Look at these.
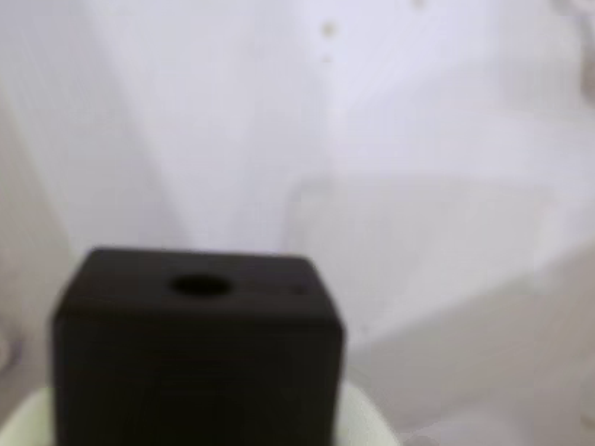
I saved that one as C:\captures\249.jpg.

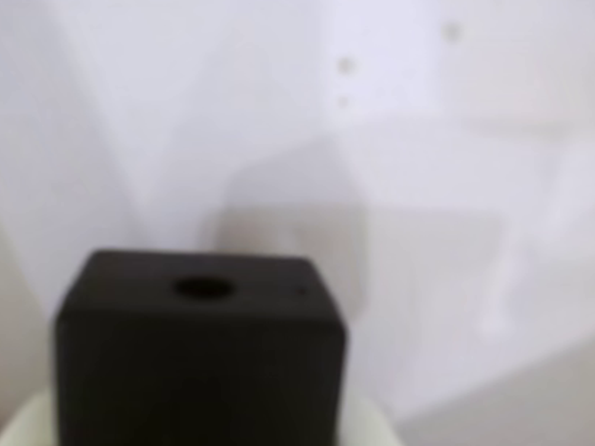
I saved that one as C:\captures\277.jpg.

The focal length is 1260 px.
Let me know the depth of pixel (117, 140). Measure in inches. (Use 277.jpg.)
about 4.6 in
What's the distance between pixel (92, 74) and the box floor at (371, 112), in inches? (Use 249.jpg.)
about 1.3 in
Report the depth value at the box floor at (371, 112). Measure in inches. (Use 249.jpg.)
about 5.9 in
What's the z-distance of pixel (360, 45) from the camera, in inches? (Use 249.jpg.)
about 5.9 in
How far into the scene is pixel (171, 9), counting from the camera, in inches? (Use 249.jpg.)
about 5.8 in
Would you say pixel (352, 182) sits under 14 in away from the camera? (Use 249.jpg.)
yes
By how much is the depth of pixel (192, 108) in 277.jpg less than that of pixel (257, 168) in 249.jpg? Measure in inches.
1.4 in
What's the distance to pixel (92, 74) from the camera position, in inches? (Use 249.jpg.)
about 5.8 in
